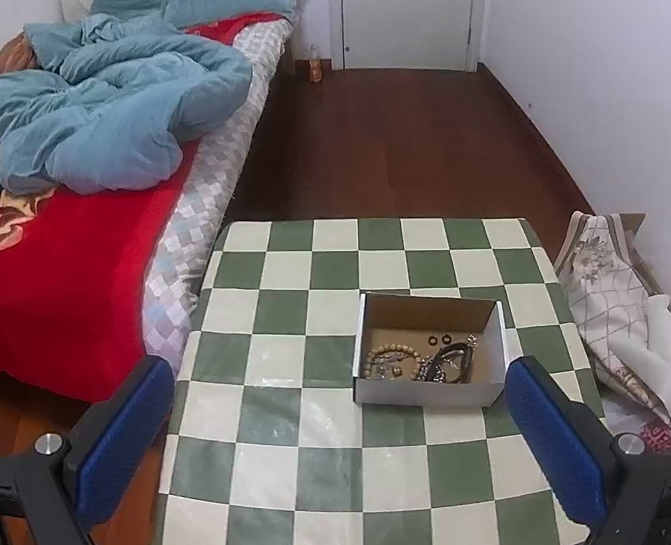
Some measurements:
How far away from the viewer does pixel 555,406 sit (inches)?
3.3 inches, roughly.

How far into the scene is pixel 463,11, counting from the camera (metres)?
About 2.006 metres.

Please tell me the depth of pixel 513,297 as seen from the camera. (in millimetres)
Around 591 millimetres.

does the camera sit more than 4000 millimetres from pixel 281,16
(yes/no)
No

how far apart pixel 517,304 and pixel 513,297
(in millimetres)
Roughly 13 millimetres.

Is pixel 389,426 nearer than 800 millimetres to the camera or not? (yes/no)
Yes

